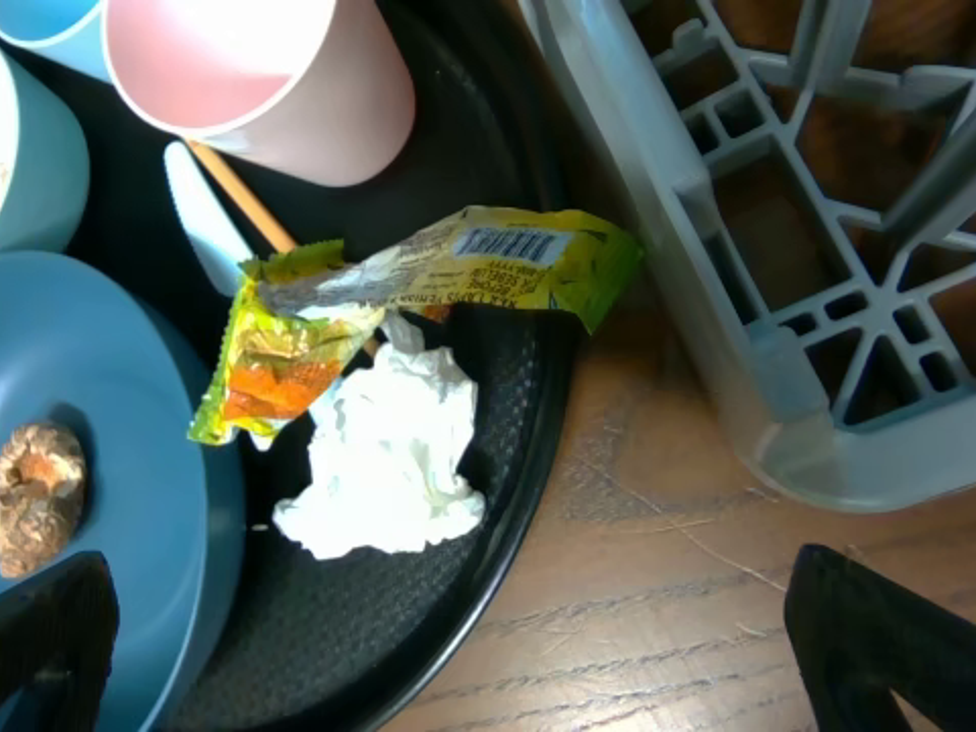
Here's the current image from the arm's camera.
Move the bowl at (25, 344), not the camera: which way, horizontally, gets it centred in the image? Right
If the gripper moves 10 inches forward, will its fingertips undershoot the bowl at (25, 344)? True or false? False
